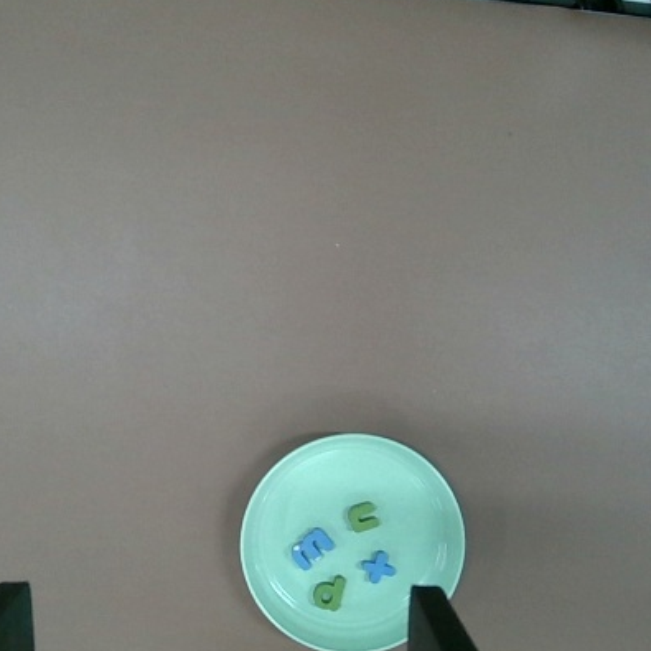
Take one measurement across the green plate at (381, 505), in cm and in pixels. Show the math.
Actual size ≈ 20.0 cm
Edge pixels: (271, 621), (429, 464)
Size in pixels = √((429 - 271)² + (621 - 464)²) = 223 px
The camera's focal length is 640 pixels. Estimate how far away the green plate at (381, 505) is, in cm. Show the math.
Depth = focal length · actual size / size in pixels = 640 · 20.0 / 223 = 57.4 cm
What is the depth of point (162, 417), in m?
0.588
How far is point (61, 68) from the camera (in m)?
0.574
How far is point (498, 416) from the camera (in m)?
0.594
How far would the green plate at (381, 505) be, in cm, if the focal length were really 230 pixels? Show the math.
Depth = focal length · actual size / size in pixels = 230 · 20.0 / 223 = 20.6 cm
